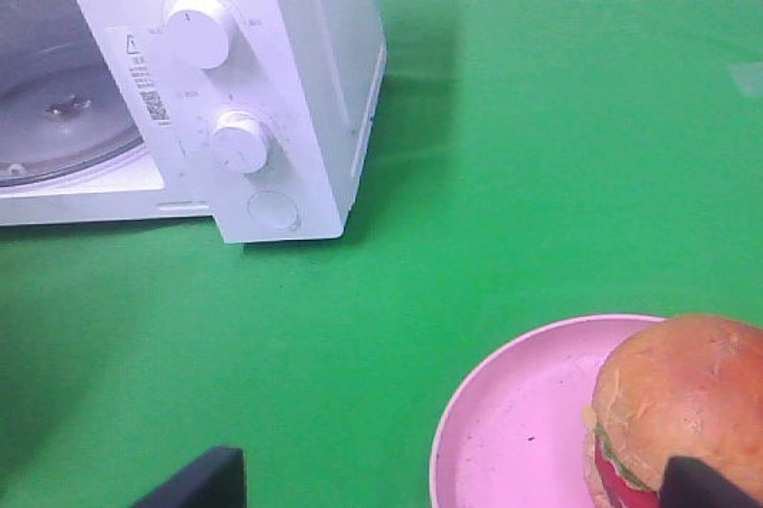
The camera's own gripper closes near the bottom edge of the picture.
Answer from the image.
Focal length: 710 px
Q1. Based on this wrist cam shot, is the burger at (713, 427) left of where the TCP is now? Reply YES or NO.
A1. NO

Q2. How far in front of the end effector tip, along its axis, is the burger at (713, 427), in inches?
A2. Around 5.3 inches to go.

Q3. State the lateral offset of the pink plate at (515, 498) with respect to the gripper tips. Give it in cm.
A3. For the pink plate at (515, 498): 3.6 centimetres right.

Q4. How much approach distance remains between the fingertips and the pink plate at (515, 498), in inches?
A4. Roughly 8.6 inches.

